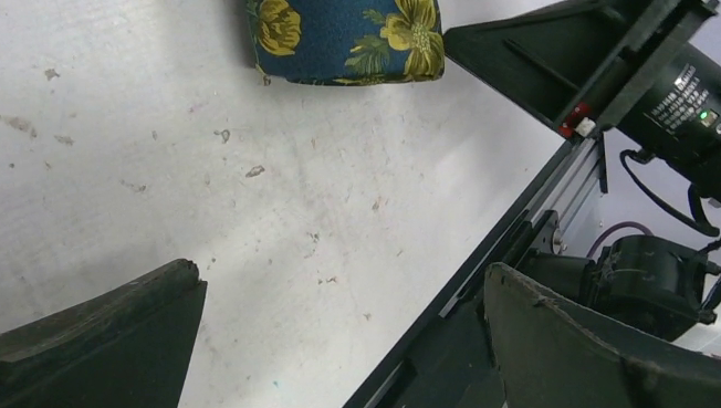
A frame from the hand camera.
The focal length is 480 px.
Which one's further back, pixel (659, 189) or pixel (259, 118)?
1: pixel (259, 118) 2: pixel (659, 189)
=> 2
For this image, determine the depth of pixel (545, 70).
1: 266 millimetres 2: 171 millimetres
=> 1
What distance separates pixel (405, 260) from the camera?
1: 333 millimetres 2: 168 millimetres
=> 1
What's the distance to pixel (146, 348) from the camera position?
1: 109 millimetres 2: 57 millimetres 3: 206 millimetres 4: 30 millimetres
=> 1
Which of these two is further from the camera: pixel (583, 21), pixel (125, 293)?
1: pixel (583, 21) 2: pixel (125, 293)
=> 1
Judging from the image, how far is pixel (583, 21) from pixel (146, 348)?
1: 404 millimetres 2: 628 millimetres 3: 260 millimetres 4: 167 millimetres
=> 3
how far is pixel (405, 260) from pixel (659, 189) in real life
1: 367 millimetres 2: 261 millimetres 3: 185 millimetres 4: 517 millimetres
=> 4
